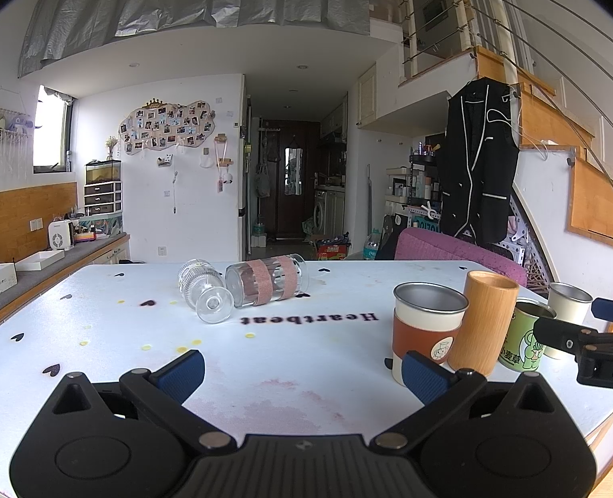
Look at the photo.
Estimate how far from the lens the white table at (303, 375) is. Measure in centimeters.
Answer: 31.9 centimeters.
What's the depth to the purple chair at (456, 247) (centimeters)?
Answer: 102.8 centimeters.
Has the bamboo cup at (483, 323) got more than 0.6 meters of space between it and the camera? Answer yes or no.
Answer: No.
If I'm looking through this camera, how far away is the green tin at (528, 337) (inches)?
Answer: 11.6 inches.
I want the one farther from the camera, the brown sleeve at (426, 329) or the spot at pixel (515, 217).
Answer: The spot at pixel (515, 217).
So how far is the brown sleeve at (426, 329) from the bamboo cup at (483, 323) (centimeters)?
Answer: 9.0 centimeters.
